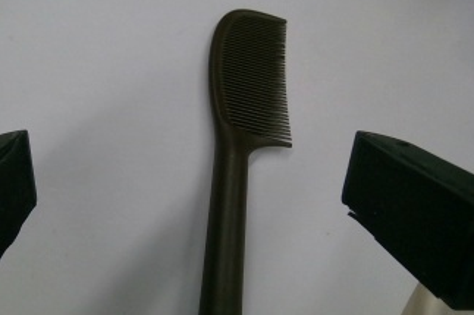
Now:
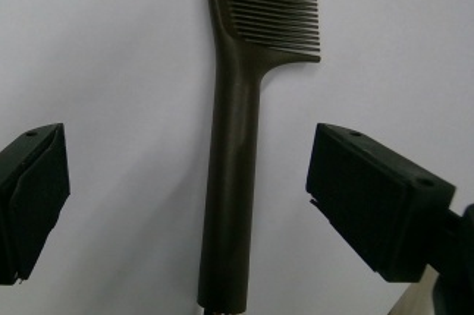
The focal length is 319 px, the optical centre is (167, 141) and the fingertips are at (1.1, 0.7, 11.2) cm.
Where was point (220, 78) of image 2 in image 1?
[218, 152]
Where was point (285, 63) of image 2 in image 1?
[266, 146]
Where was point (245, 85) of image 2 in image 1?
[238, 157]
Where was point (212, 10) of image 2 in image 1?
[212, 106]
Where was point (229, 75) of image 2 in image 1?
[225, 149]
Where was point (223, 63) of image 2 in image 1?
[220, 141]
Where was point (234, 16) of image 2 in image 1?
[228, 110]
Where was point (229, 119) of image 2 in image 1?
[225, 181]
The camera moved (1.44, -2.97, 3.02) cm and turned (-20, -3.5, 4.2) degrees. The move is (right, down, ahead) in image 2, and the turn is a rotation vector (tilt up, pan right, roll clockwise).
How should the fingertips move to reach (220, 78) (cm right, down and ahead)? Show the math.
Same point in image 1: (218, 152)
Lens distortion: small
With the camera's turn undone = (218, 152) rotated by (20, 3.5, -4.2) degrees = (238, 32)
Parallax in y = 32 - 78 = -46 px
Pixels from centre = 32 - 141 = -109 px
Depth = (focal length × move down - pixels from centre × move ahead) / parallax = (319 × (-2.97) - (-109) × 3.02) / (-46) = (-947.43 - (-329.18)) / (-46) = -618.25 / (-46) = 13.4 cm
Right of the camera = (x - centre x) × depth / focal length = (220 - 167) × 13.4 / 319 = 2.2 cm
Down from the camera = (y - centre y) × depth / focal length = (78 - 141) × 13.4 / 319 = -2.6 cm
From the fingertips = (right, down, depth) - fingertips = (2.2, -2.6, 13.4) - (1.1, 0.7, 11.2) = (1.1, -3.3, 2.2) cm
Would the fingertips close on that exact spot? no
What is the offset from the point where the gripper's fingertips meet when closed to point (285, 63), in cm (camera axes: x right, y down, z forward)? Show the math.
Same point in image 1: (266, 146)
Lens distortion: small
With the camera's turn undone = (266, 146) rotated by (20, 3.5, -4.2) degrees = (291, 20)
Parallax in y = 20 - 63 = -43 px
Pixels from centre = 20 - 141 = -121 px
Depth = (focal length × move down - pixels from centre × move ahead) / parallax = (319 × (-2.97) - (-121) × 3.02) / (-43) = (-947.43 - (-365.42)) / (-43) = -582.01 / (-43) = 13.5 cm
Right of the camera = (x - centre x) × depth / focal length = (285 - 167) × 13.5 / 319 = 5.0 cm
Down from the camera = (y - centre y) × depth / focal length = (63 - 141) × 13.5 / 319 = -3.3 cm
From the fingertips = (right, down, depth) - fingertips = (5.0, -3.3, 13.5) - (1.1, 0.7, 11.2) = (3.9, -4.0, 2.3) cm
Would the fingertips close on that exact spot? no
